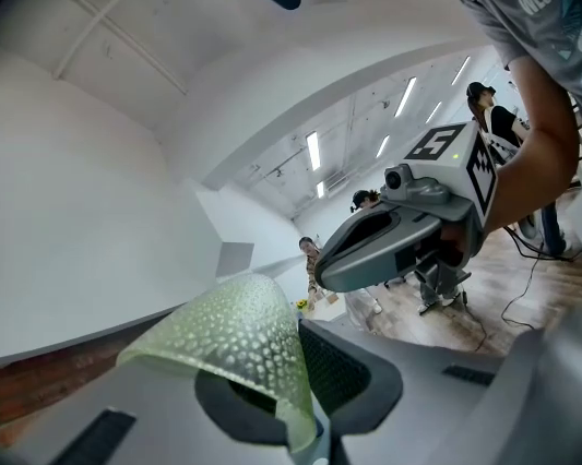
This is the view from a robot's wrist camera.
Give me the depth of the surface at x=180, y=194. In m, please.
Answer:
0.965 m.
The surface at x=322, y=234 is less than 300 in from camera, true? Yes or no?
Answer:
Yes.
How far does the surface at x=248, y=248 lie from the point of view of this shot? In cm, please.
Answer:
119.1 cm.
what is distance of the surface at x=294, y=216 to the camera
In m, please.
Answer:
5.983 m.
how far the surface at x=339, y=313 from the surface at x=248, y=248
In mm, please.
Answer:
921 mm.
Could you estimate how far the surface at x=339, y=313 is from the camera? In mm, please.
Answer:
1261 mm.
